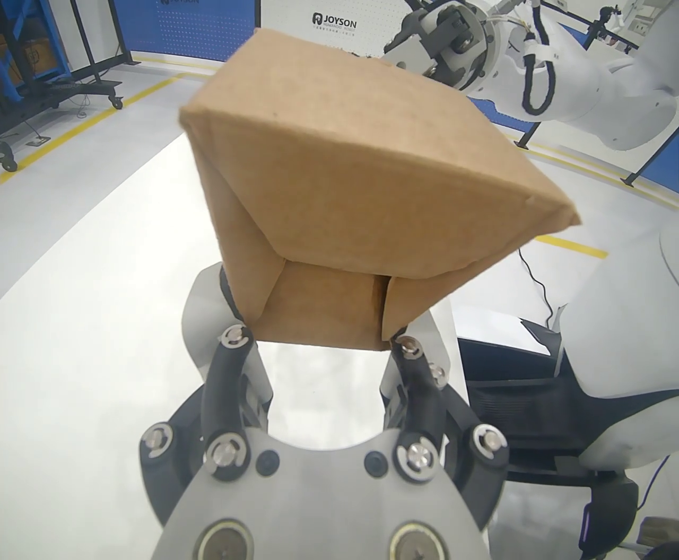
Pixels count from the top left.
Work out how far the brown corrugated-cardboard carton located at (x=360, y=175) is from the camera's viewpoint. 49 millimetres
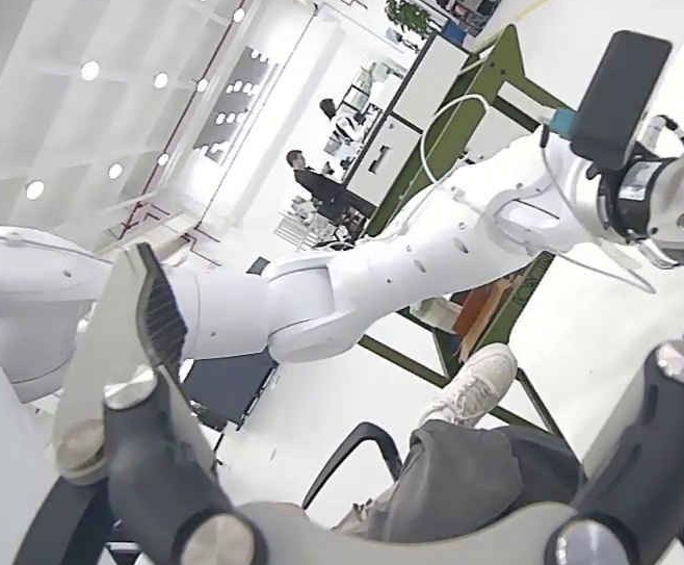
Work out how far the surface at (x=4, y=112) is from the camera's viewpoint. 4252 millimetres
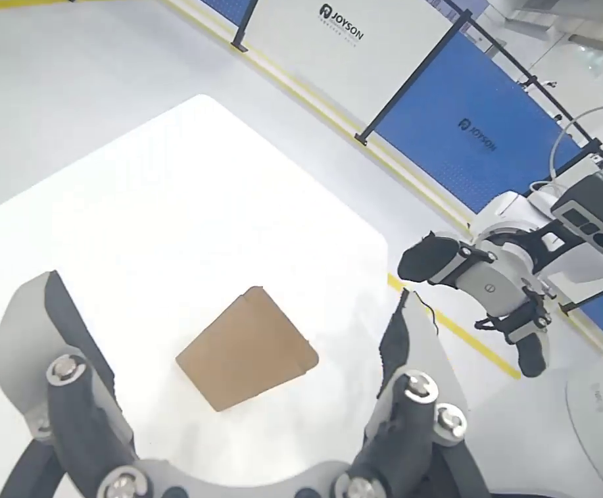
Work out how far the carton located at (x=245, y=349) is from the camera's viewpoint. 269 millimetres
